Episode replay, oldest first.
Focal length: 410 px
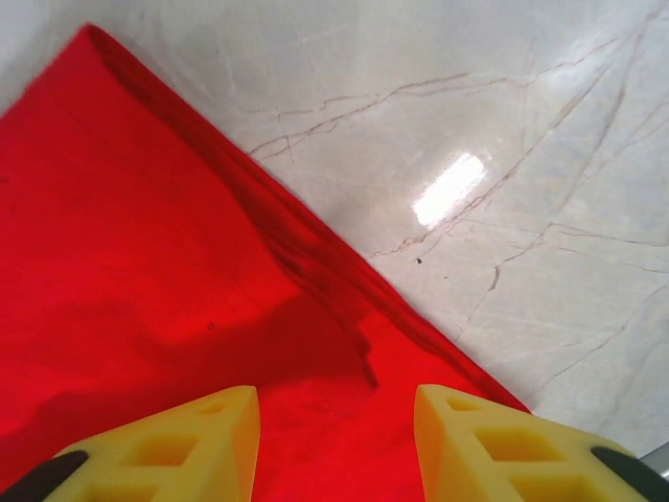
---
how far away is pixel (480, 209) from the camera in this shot approx. 12.6 centimetres
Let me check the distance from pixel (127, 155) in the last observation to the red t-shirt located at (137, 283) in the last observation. approx. 4.0 centimetres
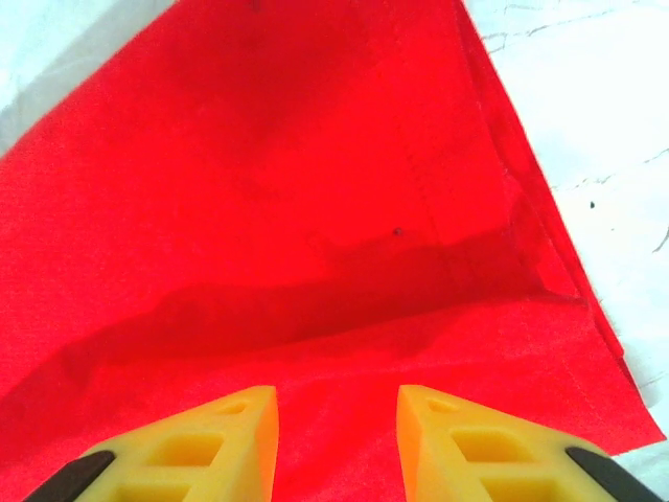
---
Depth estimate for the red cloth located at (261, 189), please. approx. 12.0 centimetres
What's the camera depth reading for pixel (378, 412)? approx. 15.2 centimetres
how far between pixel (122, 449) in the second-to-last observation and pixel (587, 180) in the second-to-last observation approx. 13.7 centimetres
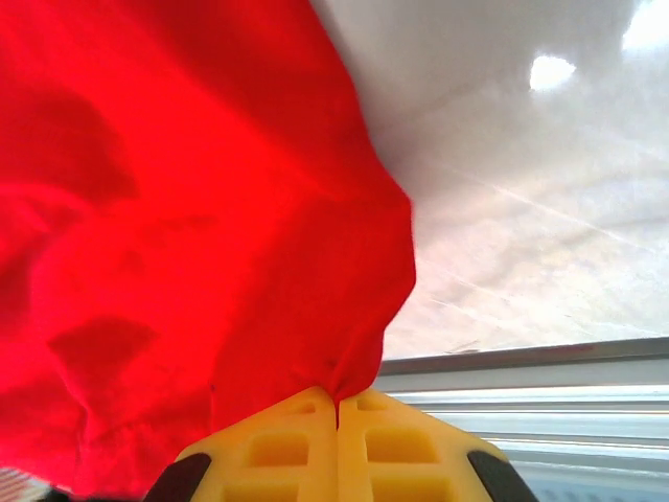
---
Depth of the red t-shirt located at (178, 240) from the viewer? approx. 13.3 centimetres
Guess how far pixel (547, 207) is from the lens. approx. 9.8 centimetres
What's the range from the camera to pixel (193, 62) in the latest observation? approx. 9.0 centimetres
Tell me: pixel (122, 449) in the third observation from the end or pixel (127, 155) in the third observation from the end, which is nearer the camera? pixel (122, 449) in the third observation from the end
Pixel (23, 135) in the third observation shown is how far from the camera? approx. 12.1 centimetres
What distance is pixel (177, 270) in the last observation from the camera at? approx. 14.0 centimetres
